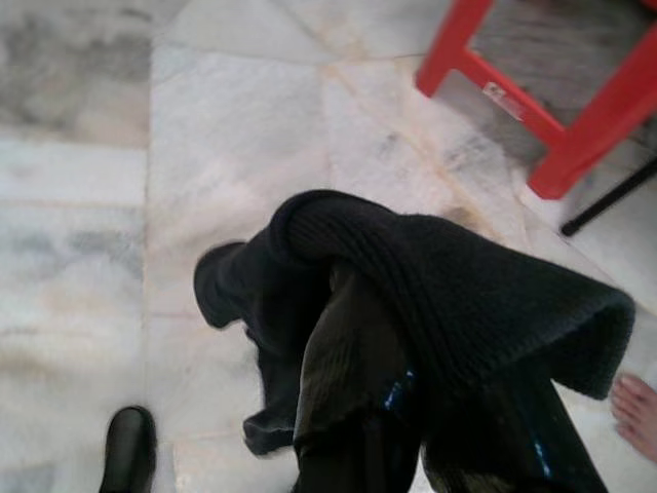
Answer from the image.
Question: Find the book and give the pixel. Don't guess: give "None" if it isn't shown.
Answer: None

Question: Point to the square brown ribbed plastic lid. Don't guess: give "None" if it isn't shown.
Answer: None

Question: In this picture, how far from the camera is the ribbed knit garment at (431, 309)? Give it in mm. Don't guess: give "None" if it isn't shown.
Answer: 58 millimeters

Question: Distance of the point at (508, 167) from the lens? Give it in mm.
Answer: 727 millimeters

